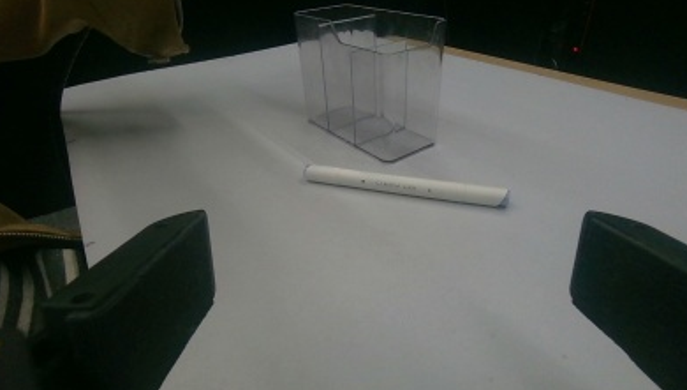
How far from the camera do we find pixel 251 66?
0.596 metres

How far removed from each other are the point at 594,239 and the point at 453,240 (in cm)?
15.4

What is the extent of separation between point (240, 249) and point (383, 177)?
11.1cm

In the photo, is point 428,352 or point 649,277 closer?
point 649,277

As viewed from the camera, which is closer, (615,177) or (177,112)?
(615,177)

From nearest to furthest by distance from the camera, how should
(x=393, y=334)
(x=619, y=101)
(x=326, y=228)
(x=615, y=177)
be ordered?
(x=393, y=334) → (x=326, y=228) → (x=615, y=177) → (x=619, y=101)

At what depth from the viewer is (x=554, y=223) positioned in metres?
0.242

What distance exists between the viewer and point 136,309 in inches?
2.47

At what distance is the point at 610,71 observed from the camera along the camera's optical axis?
6.595 feet

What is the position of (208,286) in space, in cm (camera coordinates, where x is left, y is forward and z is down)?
(3.1, 8.8, 2.1)

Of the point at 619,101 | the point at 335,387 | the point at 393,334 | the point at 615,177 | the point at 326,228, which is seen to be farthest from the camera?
the point at 619,101

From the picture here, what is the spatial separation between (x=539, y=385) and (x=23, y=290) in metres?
0.315

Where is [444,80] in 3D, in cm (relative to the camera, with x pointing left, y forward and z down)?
(-13.1, 49.3, -14.8)

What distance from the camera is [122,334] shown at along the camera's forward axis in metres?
0.059

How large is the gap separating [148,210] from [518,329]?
0.247 m

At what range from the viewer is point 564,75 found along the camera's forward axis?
53.8 cm

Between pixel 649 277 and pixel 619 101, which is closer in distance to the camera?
pixel 649 277

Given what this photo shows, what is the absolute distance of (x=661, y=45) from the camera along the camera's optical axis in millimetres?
1790

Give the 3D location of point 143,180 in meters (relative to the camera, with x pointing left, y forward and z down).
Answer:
(0.161, 0.310, -0.011)

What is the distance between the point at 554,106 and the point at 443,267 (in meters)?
0.288

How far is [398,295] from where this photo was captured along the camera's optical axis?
0.653 feet

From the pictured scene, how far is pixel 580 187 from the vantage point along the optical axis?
0.274 metres

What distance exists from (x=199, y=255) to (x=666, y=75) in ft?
7.868
